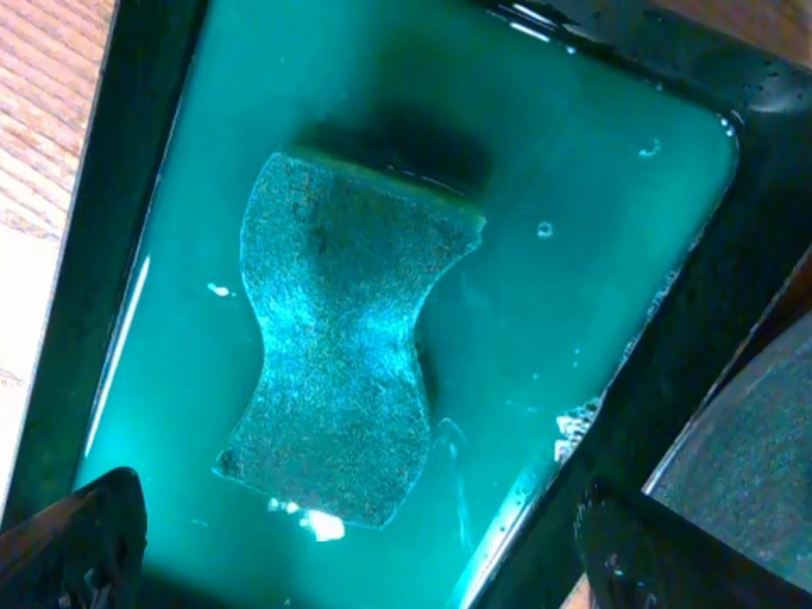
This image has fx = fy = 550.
[request] how much do i slide the jaws over and up or down so they're lined up on the small rectangular green tray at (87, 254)
No need to be exact.
[reply] 8 centimetres to the left, 1 centimetre up
[request] Are the gripper fingertips closer than 20 centimetres to the cloth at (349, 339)?
[reply] yes
[request] what's the forward distance to the small rectangular green tray from the fingertips along the tool axis
No need to be exact.
[reply] 9 centimetres
